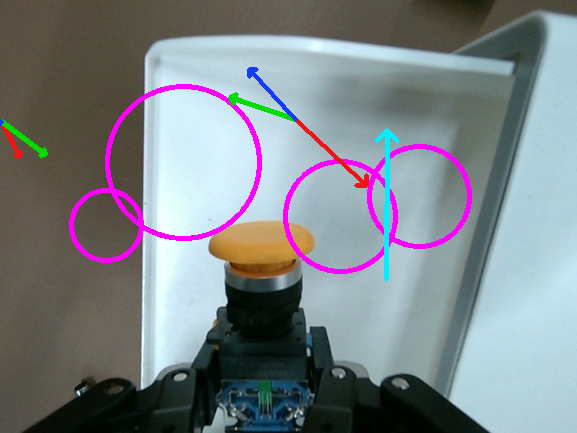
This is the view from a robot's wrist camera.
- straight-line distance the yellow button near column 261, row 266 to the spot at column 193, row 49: 109 millimeters
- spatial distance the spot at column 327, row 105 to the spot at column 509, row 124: 95 millimeters
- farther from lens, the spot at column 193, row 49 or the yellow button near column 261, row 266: The spot at column 193, row 49
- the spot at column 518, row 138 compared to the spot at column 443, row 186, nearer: The spot at column 518, row 138
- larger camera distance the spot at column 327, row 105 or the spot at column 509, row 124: The spot at column 327, row 105
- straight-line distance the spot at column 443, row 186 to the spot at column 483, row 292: 80 millimeters
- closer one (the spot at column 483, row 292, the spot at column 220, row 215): The spot at column 483, row 292
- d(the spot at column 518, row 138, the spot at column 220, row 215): 158 millimeters
